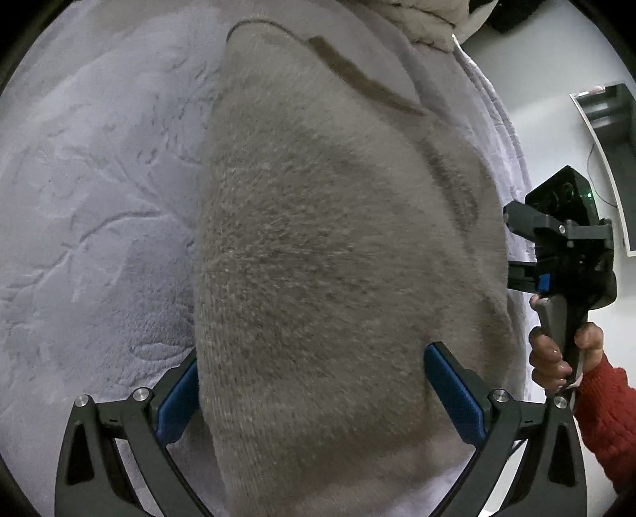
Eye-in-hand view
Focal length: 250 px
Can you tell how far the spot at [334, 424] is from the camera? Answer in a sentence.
That's 7.2 cm.
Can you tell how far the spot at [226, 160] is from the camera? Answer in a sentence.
That's 7.1 cm.
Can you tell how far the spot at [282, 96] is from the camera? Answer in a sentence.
That's 7.7 cm.
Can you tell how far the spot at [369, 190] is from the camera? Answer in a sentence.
That's 9.1 cm.
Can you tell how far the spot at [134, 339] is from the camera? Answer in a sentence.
That's 8.2 cm.
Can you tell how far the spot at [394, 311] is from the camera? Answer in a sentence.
That's 9.1 cm.
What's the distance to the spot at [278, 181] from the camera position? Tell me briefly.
About 7.4 cm from the camera.
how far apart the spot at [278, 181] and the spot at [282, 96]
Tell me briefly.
Roughly 4.0 cm in a straight line.
